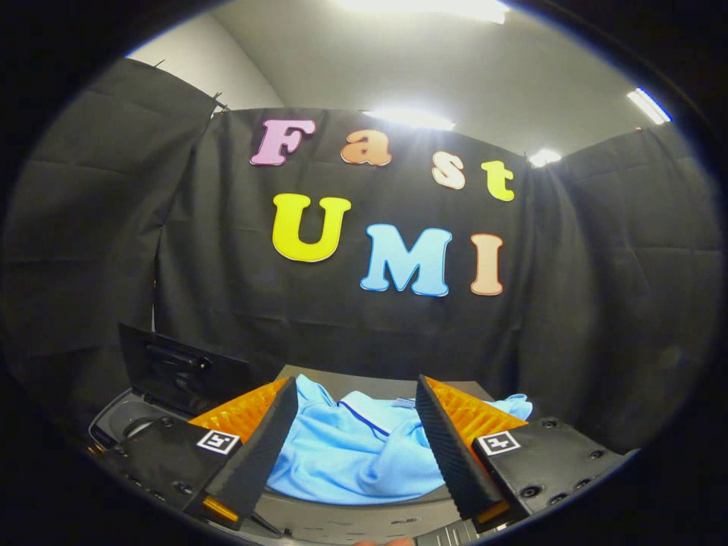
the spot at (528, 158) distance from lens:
110.0 centimeters
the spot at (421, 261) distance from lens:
100.3 centimeters
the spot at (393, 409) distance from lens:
26.4 centimeters
